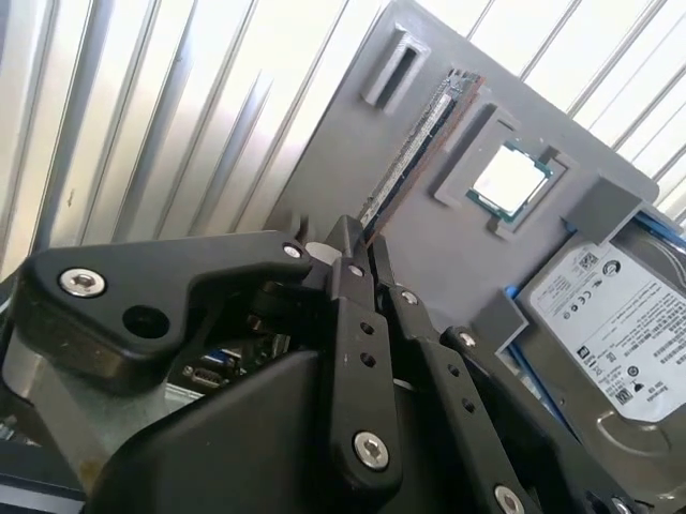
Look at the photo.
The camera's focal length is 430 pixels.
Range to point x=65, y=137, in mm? roughly 224 millimetres
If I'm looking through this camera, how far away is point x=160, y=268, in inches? roughly 3.1 inches
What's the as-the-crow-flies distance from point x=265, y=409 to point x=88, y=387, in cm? roughly 2.7 centimetres
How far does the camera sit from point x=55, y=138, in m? roughly 0.224 metres
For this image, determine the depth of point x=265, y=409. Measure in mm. roughly 69 millimetres
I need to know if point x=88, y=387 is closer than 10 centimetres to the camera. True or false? true
